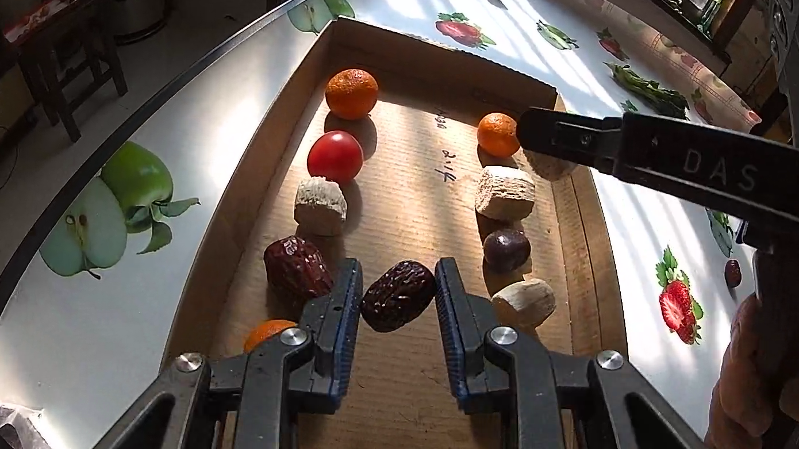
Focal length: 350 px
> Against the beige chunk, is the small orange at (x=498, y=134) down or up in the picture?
Up
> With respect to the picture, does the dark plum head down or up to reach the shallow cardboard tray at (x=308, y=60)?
Up
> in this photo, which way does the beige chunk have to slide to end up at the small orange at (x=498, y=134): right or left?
Right
